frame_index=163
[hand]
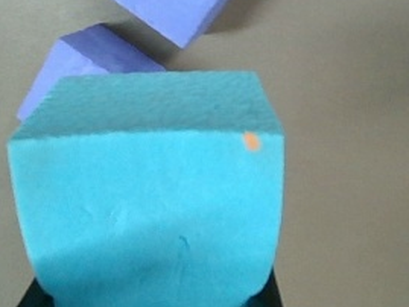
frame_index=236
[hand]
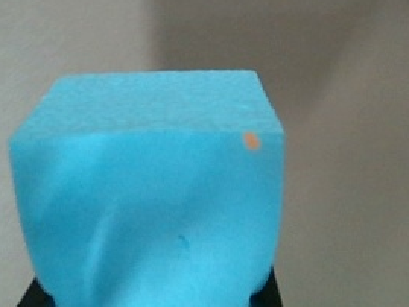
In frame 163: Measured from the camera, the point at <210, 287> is 5 inches away.
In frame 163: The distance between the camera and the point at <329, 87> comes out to 15 inches.
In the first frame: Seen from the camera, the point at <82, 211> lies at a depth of 5 inches.
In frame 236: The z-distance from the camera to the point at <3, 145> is 10 inches.
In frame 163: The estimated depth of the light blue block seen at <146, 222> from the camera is 5 inches.
